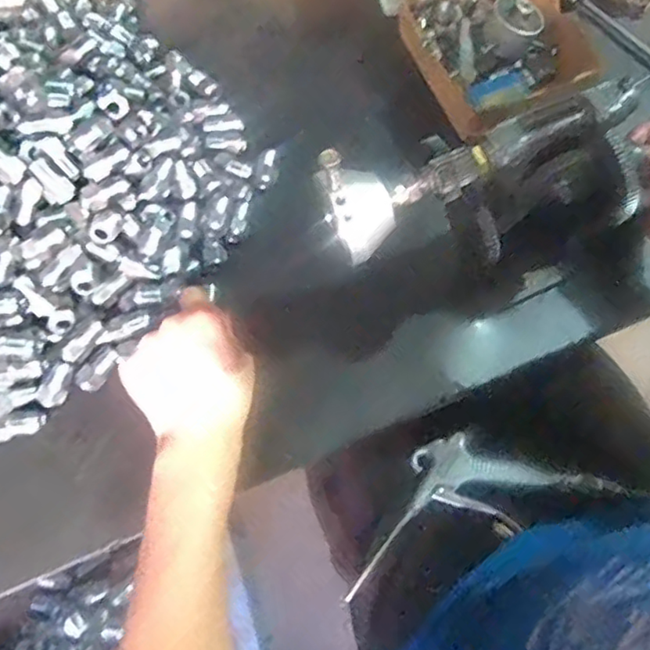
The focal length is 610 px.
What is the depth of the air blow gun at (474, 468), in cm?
55.2
